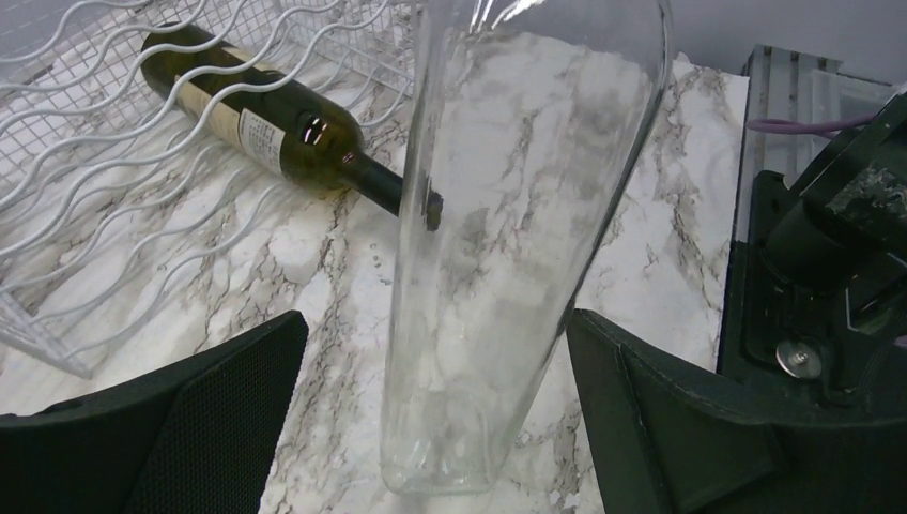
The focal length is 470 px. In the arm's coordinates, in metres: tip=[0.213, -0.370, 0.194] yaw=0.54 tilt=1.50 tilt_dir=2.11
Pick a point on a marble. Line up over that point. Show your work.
Marble: at (310, 259)
Going straight down, the gripper lands at: (441, 455)
Error right in the picture ≈ -0.106 m
Error up in the picture ≈ 0.148 m
Picture right, in the arm's axes = (cos(yaw), sin(yaw)) = (cos(0.54), sin(0.54)) = (0.858, 0.514)
Picture up, in the arm's axes = (-sin(yaw), cos(yaw)) = (-0.514, 0.858)
Move = error right * picture right + error up * picture up = -0.106 * (0.858, 0.514) + 0.148 * (-0.514, 0.858) = (-0.167, 0.072) m
Goal = tip + move = (0.213, -0.370) + (-0.167, 0.072) = (0.046, -0.298) m
Distance to move = sqrt((-0.167)^2 + 0.072^2) = 0.182 m
Lined up already (within 0.02 m)? 0.182 >= 0.02, so no
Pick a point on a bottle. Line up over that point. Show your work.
Bottle: at (297, 133)
Going straight down, the gripper lands at: (441, 455)
Error right in the picture ≈ -0.109 m
Error up in the picture ≈ 0.212 m
Picture right, in the arm's axes = (cos(yaw), sin(yaw)) = (cos(0.54), sin(0.54)) = (0.858, 0.514)
Picture up, in the arm's axes = (-sin(yaw), cos(yaw)) = (-0.514, 0.858)
Move = error right * picture right + error up * picture up = -0.109 * (0.858, 0.514) + 0.212 * (-0.514, 0.858) = (-0.202, 0.126) m
Goal = tip + move = (0.213, -0.370) + (-0.202, 0.126) = (0.011, -0.244) m
Distance to move = sqrt((-0.202)^2 + 0.126^2) = 0.238 m
Lined up already (within 0.02 m)? 0.238 >= 0.02, so no
